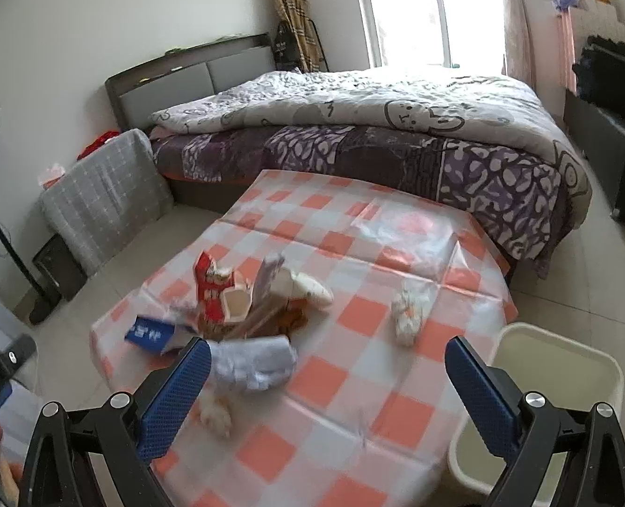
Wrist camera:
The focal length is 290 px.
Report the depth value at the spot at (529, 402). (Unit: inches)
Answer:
2.2 in
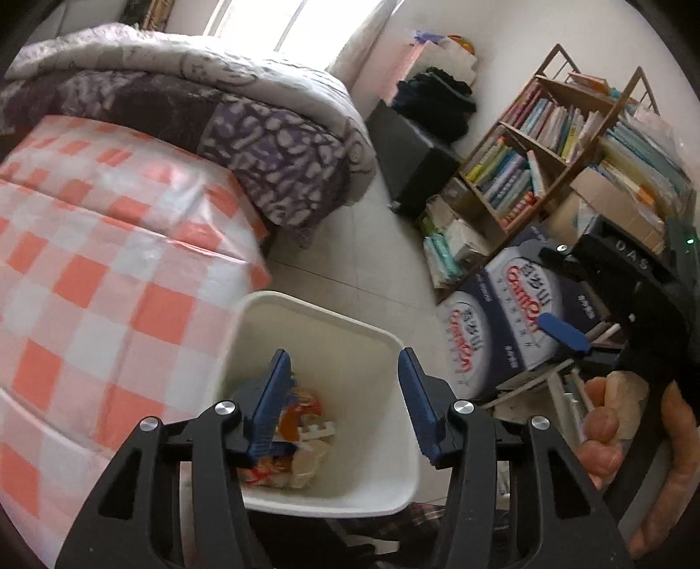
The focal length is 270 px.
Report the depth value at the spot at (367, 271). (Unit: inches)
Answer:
33.7 in
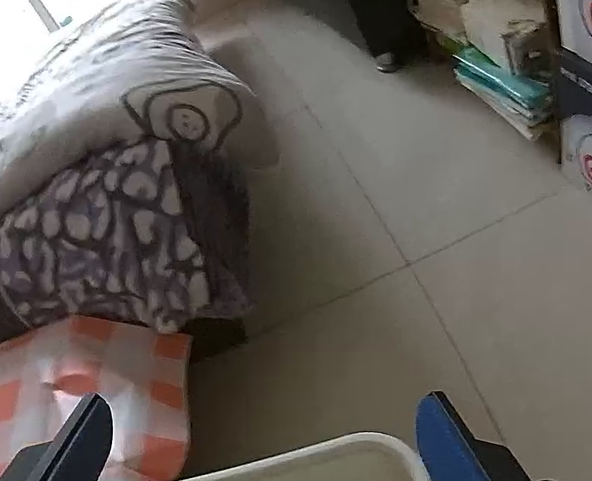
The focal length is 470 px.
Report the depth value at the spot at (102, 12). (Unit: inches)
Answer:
53.0 in
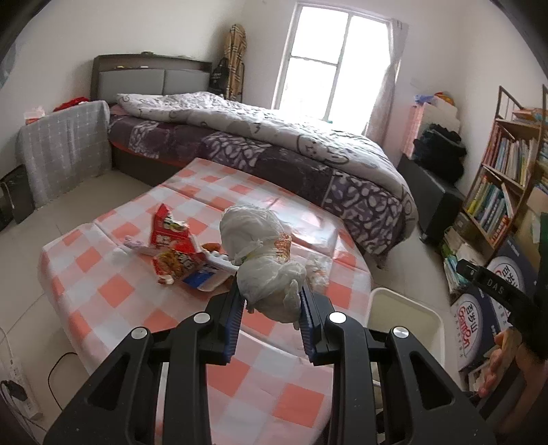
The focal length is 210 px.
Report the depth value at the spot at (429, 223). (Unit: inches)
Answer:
41.6 in
